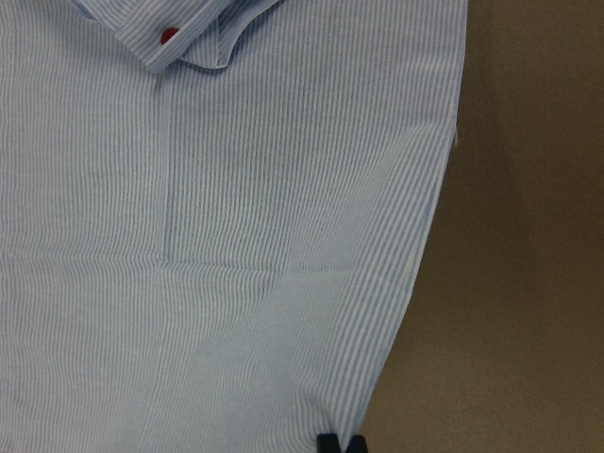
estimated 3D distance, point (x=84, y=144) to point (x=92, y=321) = 10.5cm
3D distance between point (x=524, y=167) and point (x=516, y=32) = 6.8cm
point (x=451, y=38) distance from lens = 21.9cm
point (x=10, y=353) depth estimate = 27.3cm
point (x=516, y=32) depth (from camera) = 21.8cm
